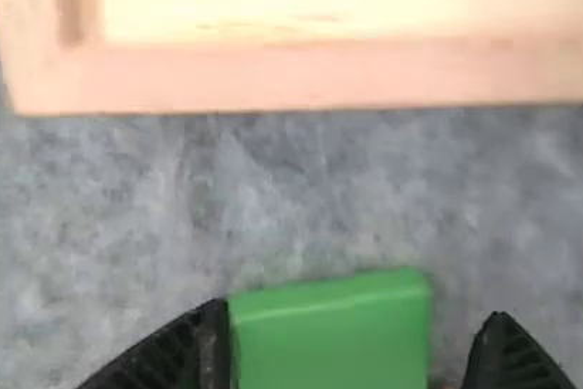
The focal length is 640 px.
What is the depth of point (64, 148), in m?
0.107
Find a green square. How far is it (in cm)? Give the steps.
Pixel: (329, 362)
Edges: (236, 383), (428, 352)
Apparent span = √((428 - 236)² + (383 - 352)²) = 194 px
True span ≈ 3.6 cm
Depth = focal length · true span / apparent span = 640 · 3.6 / 194 = 11.9 cm
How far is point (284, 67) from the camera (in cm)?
9.9
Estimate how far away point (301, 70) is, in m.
0.098
